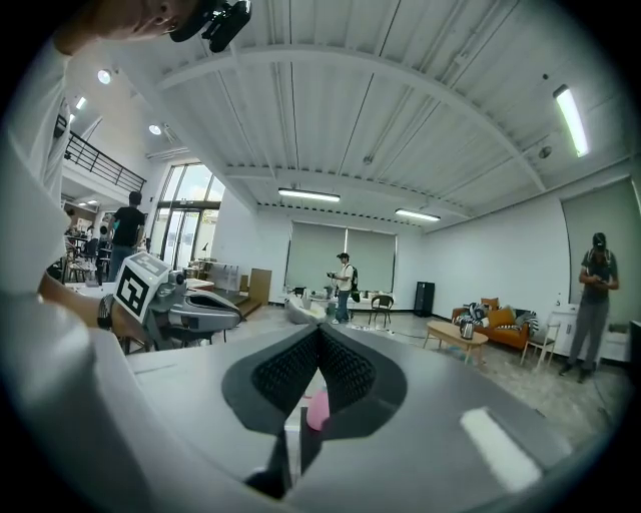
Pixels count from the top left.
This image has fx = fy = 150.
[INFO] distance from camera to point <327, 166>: 7.9 ft
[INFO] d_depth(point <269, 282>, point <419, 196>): 5.1 ft
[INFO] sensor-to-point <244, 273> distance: 13.9 ft
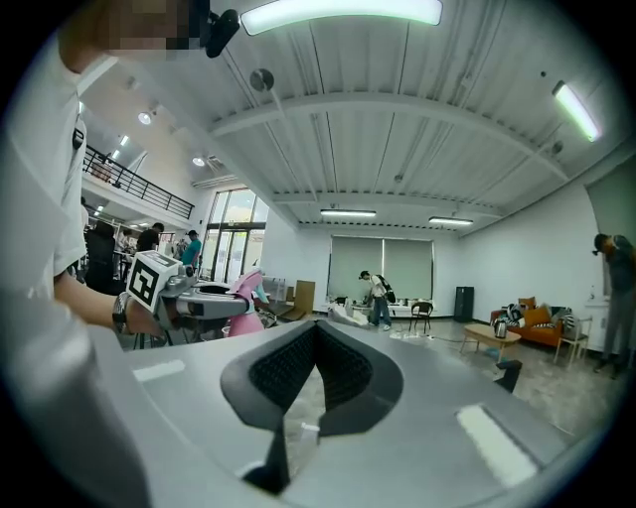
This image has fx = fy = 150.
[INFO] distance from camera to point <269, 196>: 10.1 ft
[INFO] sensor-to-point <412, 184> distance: 7.7 ft
